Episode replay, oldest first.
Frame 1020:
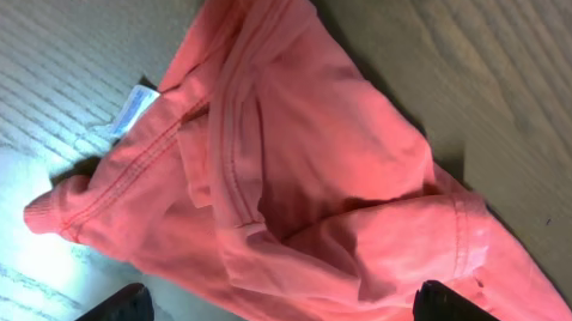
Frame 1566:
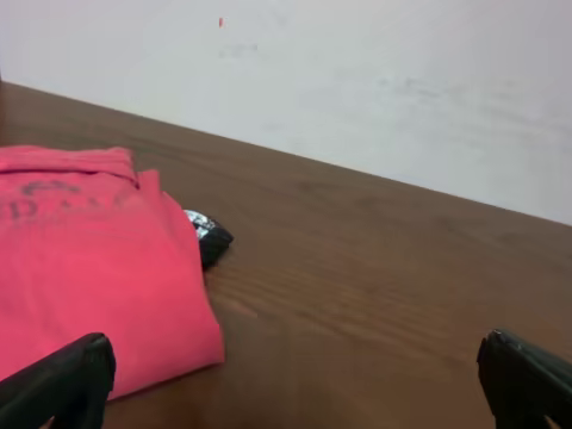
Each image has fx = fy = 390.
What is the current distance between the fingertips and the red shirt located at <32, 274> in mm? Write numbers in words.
two hundred thirteen millimetres
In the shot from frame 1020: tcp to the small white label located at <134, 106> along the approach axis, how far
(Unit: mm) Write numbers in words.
one hundred thirty-two millimetres
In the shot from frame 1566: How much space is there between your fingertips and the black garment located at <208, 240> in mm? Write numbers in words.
two hundred sixty-one millimetres
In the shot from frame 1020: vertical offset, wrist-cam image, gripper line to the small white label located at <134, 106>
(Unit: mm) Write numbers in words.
eight millimetres up
